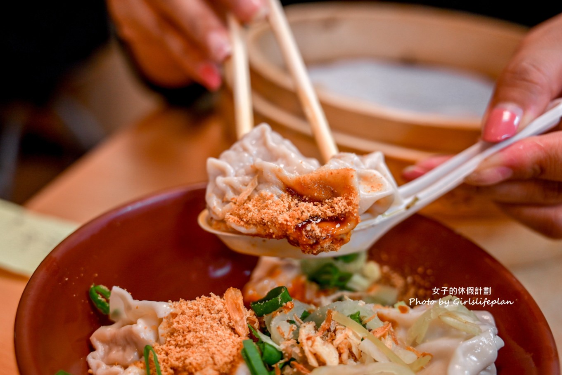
The distance from the camera to the wooden chopstick at [240, 79] is 0.26 m.
From where the picture was taken, the chopped green onion at [271, 301] is about 0.20 m away.
The distance of the dumpling on spoon at [295, 192] from the chopped green onion at [271, 301] is about 0.03 m.
The length of the dumpling on spoon at [295, 192] is about 0.06 m.
